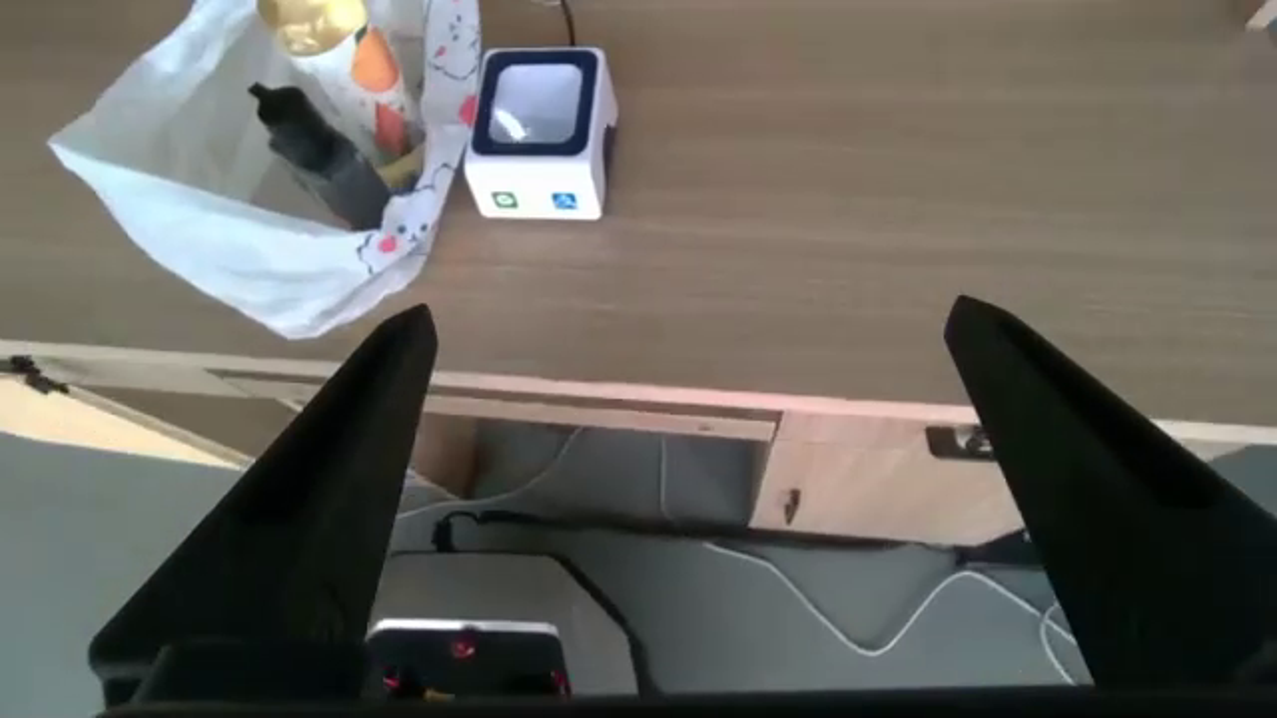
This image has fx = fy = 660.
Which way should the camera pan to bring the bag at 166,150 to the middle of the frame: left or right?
left

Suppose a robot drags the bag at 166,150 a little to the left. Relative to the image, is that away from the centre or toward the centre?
away from the centre

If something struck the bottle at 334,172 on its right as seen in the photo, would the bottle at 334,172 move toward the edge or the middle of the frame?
the edge

